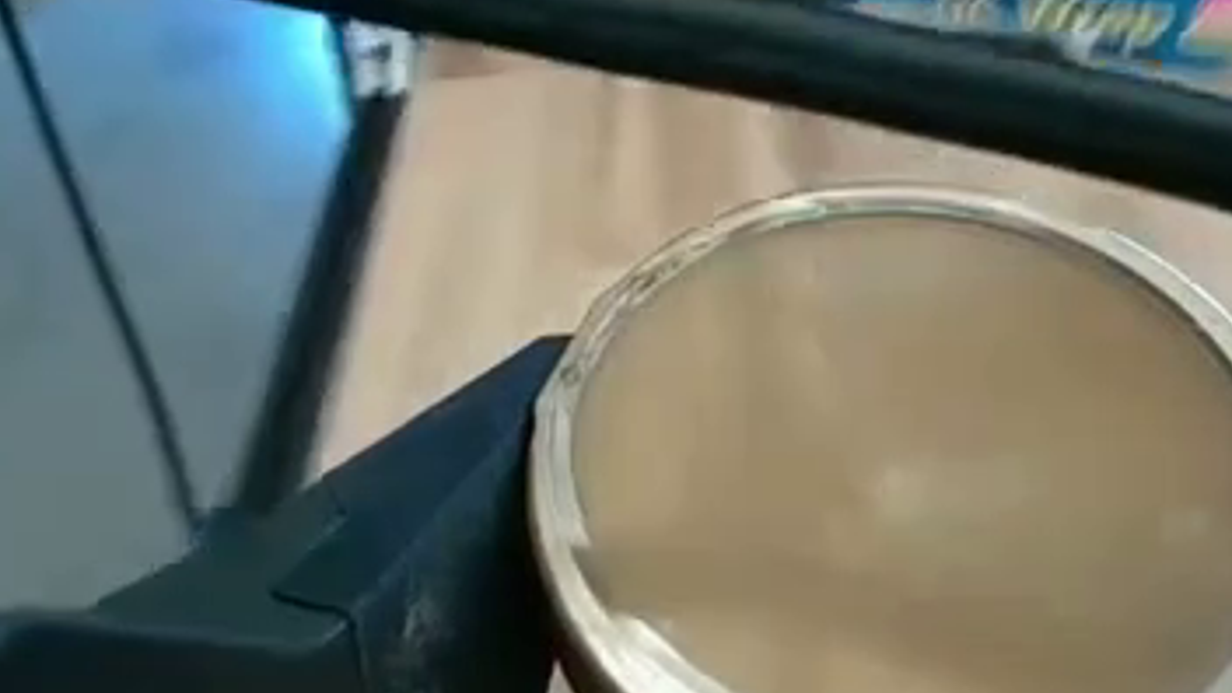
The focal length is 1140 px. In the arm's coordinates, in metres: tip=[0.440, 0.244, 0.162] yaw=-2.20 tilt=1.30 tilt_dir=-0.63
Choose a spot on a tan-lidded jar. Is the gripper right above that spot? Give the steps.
Tan-lidded jar: pixel (918, 481)
Going straight down, the gripper lands at: (898, 384)
Error right in the picture ~ -0.001 m
Error up in the picture ~ -0.022 m
Picture right, in the arm's axes = (cos(yaw), sin(yaw)) = (cos(-2.20), sin(-2.20)) = (-0.589, -0.808)
Picture up, in the arm's axes = (-sin(yaw), cos(yaw)) = (0.808, -0.589)
Move = error right * picture right + error up * picture up = -0.001 * (-0.589, -0.808) + (-0.022) * (0.808, -0.589) = (-0.017, 0.014) m
New position = tip + move = (0.440, 0.244) + (-0.017, 0.014) = (0.423, 0.258) m
Length of the move = sqrt((-0.017)**2 + 0.014**2) = 0.022 m
Lined up (within 0.02 m)? 0.022 >= 0.02, so no
